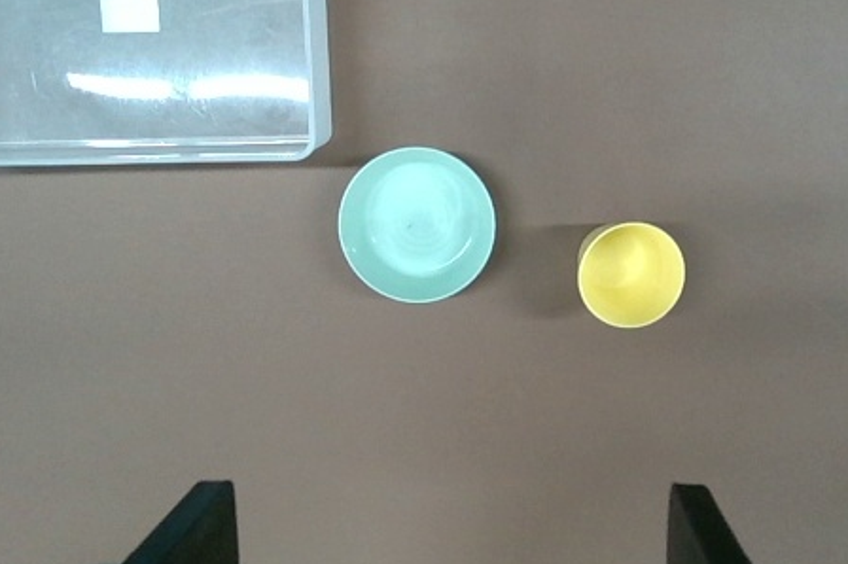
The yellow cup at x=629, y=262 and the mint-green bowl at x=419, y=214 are 17.4 centimetres apart.
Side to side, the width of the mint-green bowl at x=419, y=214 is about 12.0 centimetres.
